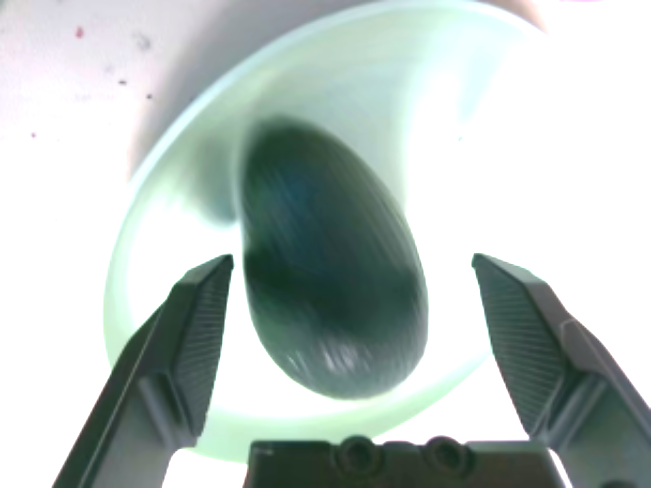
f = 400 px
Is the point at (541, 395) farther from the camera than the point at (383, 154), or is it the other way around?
The point at (383, 154) is further away.

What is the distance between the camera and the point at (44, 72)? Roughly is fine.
10 cm or so.

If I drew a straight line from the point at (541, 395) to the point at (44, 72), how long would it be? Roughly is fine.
Estimated: 13 cm.

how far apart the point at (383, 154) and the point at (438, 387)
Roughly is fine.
Best guess: 14 cm.

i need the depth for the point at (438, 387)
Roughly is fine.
Its depth is about 21 cm.

